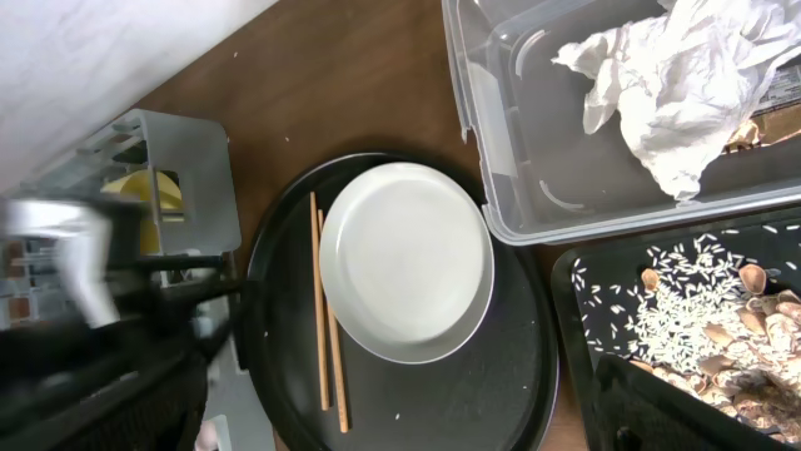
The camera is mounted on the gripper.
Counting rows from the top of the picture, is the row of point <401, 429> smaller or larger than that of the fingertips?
Larger.
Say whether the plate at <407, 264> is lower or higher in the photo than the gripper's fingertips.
Higher.
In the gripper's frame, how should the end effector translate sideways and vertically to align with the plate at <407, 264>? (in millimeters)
8 mm to the right, then 128 mm down.
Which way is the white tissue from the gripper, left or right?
Right.
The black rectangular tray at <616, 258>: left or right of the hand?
Right.
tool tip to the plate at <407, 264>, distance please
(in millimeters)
Around 299 mm.
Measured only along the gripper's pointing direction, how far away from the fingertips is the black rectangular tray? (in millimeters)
Around 198 mm.
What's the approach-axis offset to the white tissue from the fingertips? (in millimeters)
Around 204 mm.
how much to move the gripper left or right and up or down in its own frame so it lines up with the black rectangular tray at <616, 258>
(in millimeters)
165 mm to the right, then 80 mm down.
